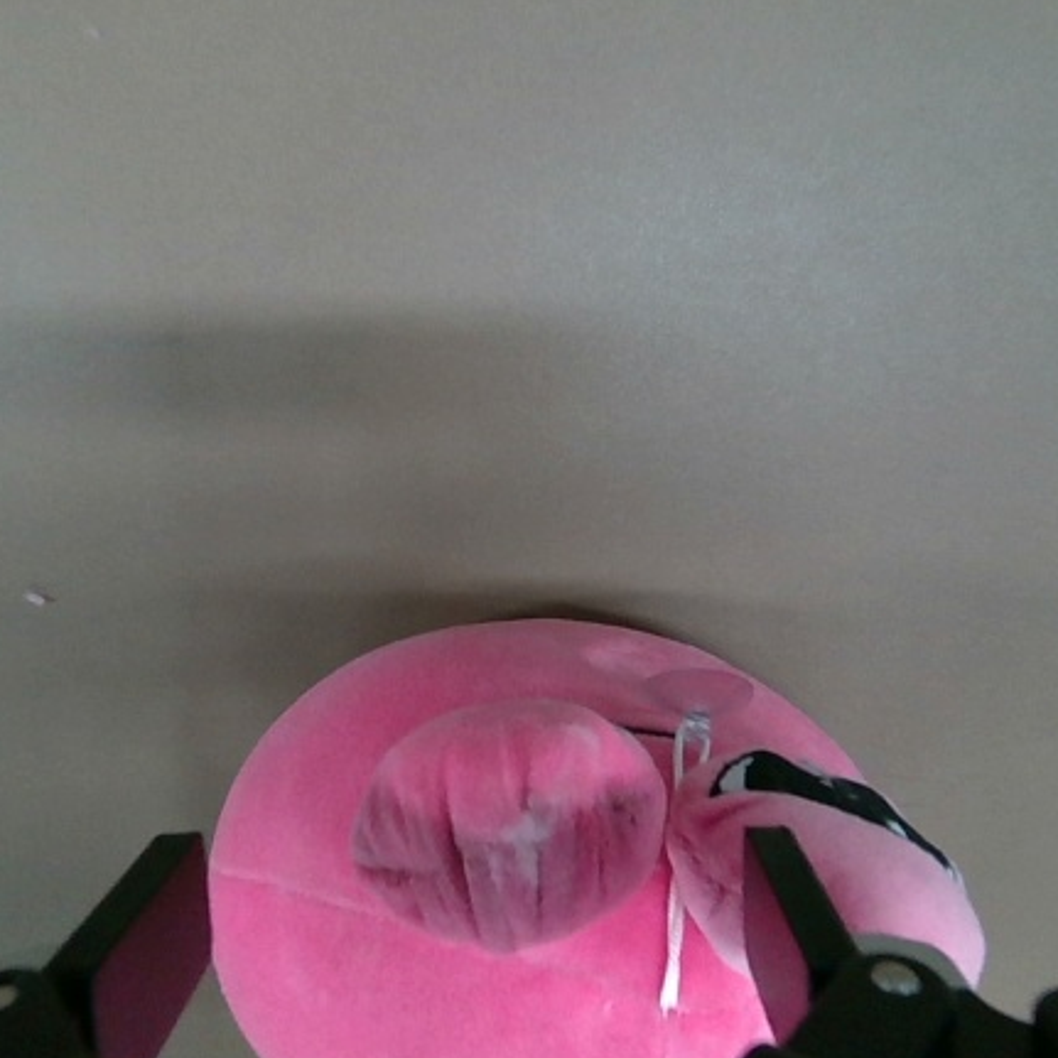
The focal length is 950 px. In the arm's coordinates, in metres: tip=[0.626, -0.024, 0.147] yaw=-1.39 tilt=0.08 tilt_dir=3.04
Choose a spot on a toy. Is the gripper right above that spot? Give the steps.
Toy: pixel (474, 855)
Going straight down, the gripper lands at: (484, 789)
Error right in the picture ≈ -0.002 m
Error up in the picture ≈ -0.010 m
Picture right, in the arm's axes = (cos(yaw), sin(yaw)) = (cos(-1.39), sin(-1.39)) = (0.180, -0.984)
Picture up, in the arm's axes = (-sin(yaw), cos(yaw)) = (0.984, 0.180)
Move = error right · picture right + error up · picture up = -0.002 · (0.180, -0.984) + (-0.010) · (0.984, 0.180) = (-0.010, 0.000) m
Goal = tip + move = (0.626, -0.024) + (-0.010, 0.000) = (0.616, -0.024) m
Distance to move = √((-0.010)² + 0.000²) = 0.010 m
Lined up (within 0.02 m)? 0.010 < 0.02, so yes
